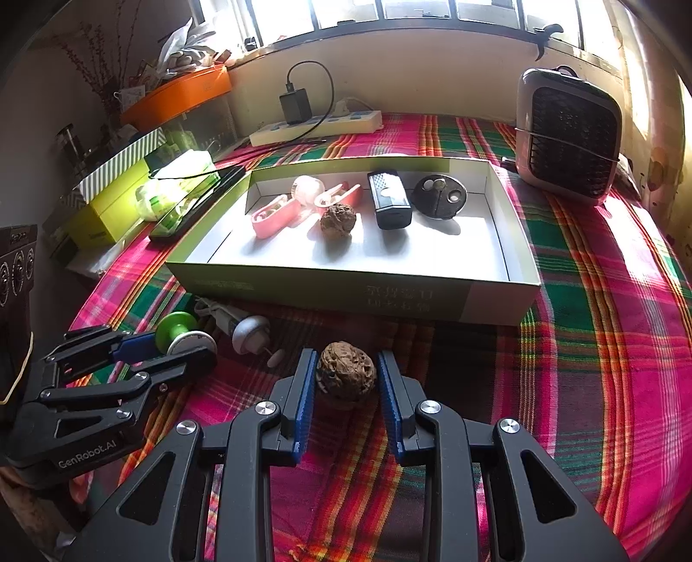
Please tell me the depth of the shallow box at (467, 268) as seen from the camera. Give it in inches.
6.4 inches, roughly.

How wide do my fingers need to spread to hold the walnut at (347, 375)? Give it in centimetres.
Close to 2.5 centimetres.

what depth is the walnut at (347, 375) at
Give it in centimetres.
It's 10.2 centimetres away.

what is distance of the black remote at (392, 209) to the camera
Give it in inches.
I'd say 7.2 inches.

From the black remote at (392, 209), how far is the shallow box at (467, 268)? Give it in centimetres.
6.6 centimetres or so.

